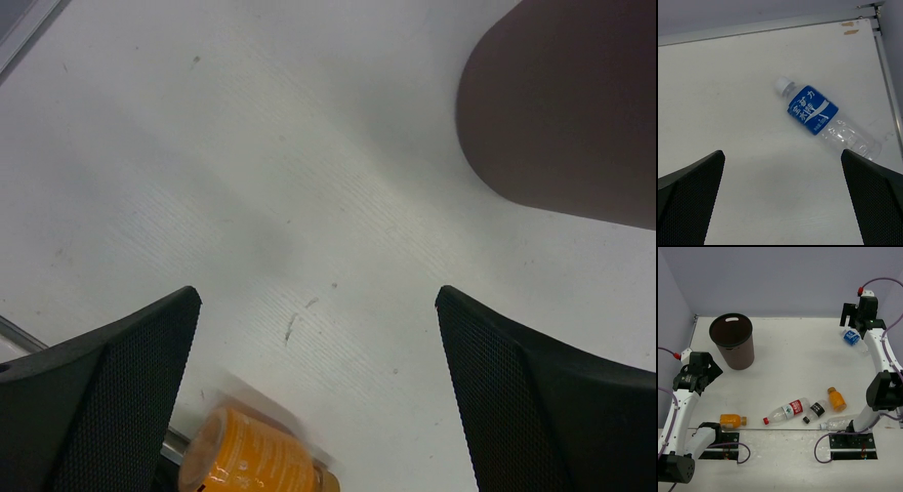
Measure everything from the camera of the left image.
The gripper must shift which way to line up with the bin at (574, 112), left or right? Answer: Right, I think.
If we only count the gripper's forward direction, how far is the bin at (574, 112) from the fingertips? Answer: Roughly 8.3 centimetres ahead of the tips.
